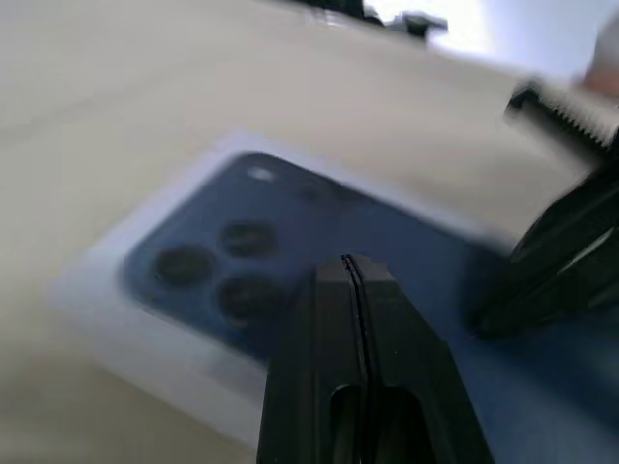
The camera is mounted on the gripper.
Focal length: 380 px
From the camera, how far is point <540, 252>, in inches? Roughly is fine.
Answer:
Its depth is about 4 in.
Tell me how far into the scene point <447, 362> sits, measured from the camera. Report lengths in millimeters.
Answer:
Its depth is about 63 mm.
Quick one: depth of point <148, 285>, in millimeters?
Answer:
The depth is 107 mm.
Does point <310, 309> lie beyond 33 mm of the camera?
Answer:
Yes
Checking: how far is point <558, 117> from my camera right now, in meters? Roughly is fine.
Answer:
The camera is 0.15 m from point <558, 117>.
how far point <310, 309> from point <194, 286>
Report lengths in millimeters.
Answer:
Around 48 mm, point to point.
